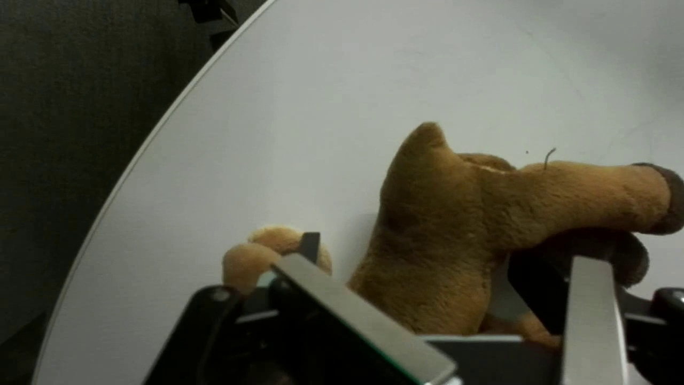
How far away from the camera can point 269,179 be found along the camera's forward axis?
0.183 meters

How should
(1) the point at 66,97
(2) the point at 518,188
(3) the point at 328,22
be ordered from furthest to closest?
(1) the point at 66,97 → (3) the point at 328,22 → (2) the point at 518,188

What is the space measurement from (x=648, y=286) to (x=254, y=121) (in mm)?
214

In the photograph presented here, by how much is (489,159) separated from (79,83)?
1373 millimetres

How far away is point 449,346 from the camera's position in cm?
9.1

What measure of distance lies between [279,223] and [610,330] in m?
0.136

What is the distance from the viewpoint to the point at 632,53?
17.3 centimetres

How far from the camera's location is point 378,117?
0.178m

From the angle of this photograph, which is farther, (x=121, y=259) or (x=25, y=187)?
(x=25, y=187)

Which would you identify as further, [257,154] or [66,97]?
[66,97]

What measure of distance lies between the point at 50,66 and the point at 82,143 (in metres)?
0.234

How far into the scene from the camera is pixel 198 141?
0.179 metres

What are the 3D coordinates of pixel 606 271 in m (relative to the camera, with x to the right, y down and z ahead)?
(0.083, 0.024, 0.124)

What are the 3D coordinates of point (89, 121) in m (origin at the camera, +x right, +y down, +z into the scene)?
(-0.782, -0.226, 1.208)

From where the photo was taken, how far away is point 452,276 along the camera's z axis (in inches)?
5.52

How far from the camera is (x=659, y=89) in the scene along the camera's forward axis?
0.581ft

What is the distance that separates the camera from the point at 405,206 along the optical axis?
0.470 ft

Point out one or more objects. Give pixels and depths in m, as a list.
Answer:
- soft brown plush animal (436,241): 0.138 m
